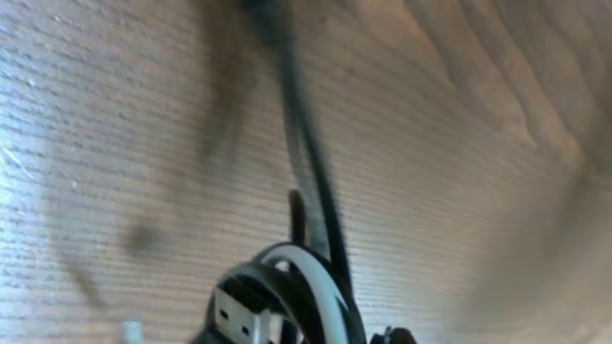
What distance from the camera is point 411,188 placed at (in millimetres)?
247

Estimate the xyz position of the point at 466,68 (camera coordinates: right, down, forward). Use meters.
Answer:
(0.073, -0.047, 0.214)

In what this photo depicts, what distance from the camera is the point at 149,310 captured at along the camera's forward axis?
206 mm

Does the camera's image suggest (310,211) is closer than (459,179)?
Yes

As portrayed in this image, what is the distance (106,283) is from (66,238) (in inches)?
1.08

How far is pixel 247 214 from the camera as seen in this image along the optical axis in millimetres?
201

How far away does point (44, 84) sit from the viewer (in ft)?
0.450

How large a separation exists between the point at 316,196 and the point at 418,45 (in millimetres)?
76

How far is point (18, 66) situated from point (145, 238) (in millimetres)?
74

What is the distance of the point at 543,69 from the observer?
24.5cm

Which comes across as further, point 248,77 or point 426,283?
point 426,283

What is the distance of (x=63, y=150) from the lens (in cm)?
15.0

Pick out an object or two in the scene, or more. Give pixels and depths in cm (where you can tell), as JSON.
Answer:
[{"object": "white cable", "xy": [334, 341]}, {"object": "silver plug", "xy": [245, 317], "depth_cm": 12.7}]

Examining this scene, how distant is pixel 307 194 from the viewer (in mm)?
212

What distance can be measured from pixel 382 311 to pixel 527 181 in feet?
0.422

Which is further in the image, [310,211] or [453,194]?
[453,194]

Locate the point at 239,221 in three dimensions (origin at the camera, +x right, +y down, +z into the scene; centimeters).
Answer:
(-2.6, 2.0, 20.2)

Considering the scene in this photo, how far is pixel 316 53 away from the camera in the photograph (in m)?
0.172
